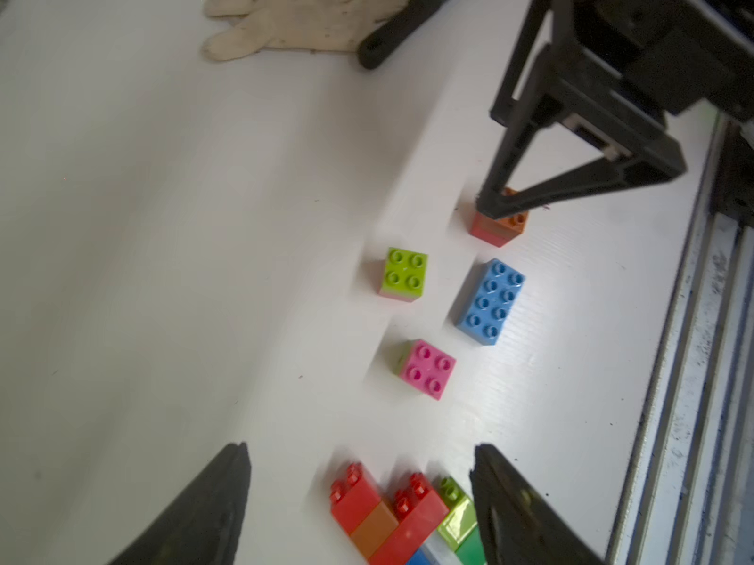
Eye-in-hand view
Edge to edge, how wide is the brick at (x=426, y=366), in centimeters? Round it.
Approximately 4 cm.

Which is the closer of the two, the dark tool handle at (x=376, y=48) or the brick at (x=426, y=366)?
The brick.

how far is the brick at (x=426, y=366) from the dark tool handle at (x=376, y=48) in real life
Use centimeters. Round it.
Approximately 29 cm.

